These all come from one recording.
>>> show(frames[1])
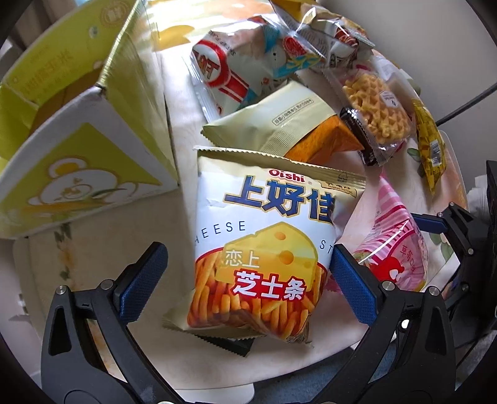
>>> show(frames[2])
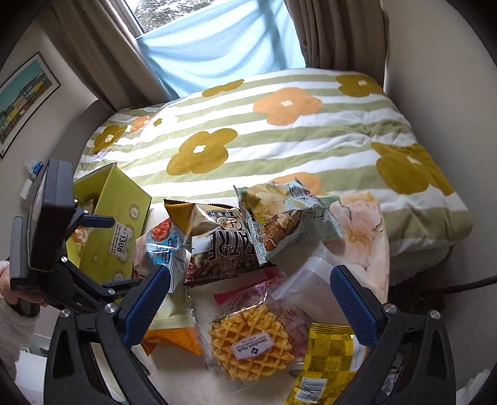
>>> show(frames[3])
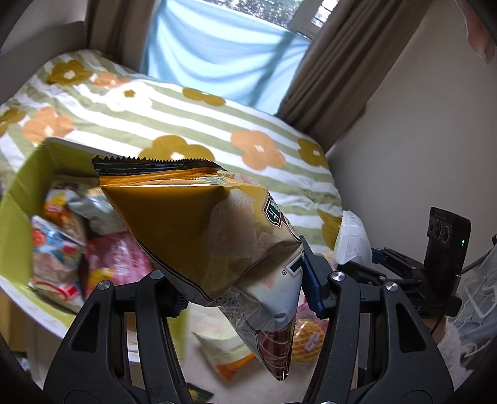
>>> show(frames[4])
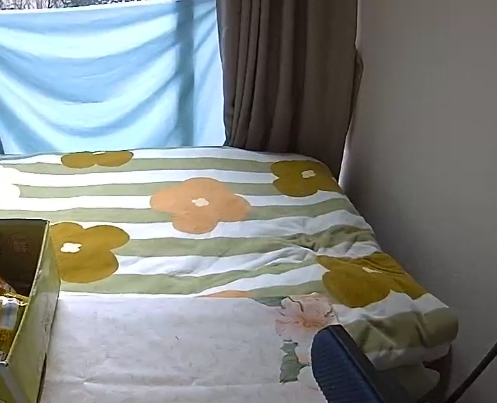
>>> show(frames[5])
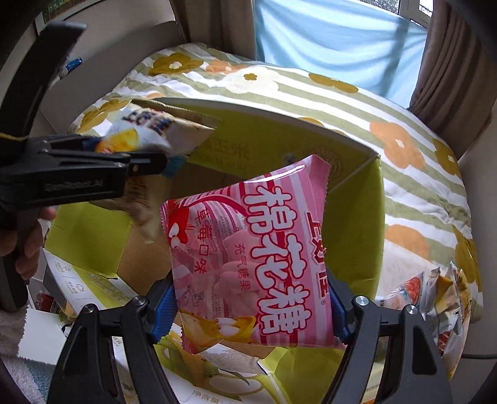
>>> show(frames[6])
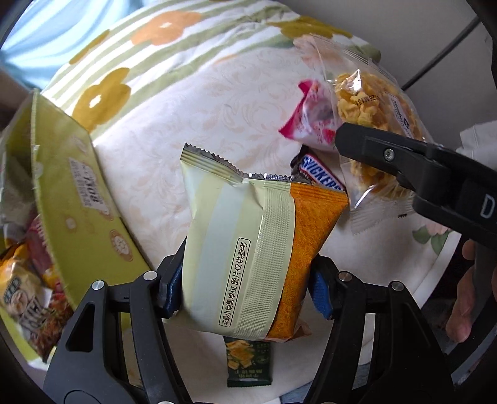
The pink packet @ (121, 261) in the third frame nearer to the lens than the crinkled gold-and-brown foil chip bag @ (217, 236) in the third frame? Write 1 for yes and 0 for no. 0
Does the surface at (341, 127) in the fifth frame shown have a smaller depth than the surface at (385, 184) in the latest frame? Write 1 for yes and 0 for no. 0
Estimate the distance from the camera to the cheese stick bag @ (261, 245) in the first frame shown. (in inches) 3.2 inches
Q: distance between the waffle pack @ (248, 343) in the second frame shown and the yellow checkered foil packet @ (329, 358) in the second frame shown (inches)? 3.4 inches
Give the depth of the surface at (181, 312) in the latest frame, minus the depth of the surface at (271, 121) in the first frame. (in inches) -1.6 inches
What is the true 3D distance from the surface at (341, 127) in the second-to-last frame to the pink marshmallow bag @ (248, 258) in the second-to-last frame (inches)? 28.2 inches
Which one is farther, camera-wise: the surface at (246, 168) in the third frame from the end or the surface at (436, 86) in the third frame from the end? the surface at (246, 168) in the third frame from the end
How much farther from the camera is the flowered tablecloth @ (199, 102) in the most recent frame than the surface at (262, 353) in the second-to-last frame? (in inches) 1.3 inches
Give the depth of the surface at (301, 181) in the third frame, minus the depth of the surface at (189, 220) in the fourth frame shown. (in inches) -6.8 inches
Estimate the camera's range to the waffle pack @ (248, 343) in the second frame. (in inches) 6.5 inches
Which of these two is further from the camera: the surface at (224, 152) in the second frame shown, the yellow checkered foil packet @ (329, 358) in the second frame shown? the surface at (224, 152) in the second frame shown
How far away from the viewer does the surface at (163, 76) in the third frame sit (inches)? 45.7 inches
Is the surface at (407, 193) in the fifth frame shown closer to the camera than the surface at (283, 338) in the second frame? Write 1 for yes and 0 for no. 0
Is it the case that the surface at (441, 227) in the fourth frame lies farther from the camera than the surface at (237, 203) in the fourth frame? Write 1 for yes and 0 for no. 0
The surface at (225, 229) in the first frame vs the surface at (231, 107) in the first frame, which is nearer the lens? the surface at (225, 229) in the first frame
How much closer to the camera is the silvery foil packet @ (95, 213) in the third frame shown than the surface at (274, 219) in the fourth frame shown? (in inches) 36.8 inches
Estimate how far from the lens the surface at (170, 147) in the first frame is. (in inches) 5.9 inches
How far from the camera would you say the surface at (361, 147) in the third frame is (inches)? 41.8 inches
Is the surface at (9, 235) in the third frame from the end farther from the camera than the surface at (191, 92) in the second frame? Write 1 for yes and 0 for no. 0
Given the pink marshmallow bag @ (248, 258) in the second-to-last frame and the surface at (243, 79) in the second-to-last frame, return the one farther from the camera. the surface at (243, 79) in the second-to-last frame
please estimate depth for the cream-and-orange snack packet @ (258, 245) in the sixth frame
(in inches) 3.2 inches
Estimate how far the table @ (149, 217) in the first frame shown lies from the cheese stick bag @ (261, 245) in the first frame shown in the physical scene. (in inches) 4.3 inches
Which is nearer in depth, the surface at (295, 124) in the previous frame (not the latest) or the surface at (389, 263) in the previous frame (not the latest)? the surface at (295, 124) in the previous frame (not the latest)
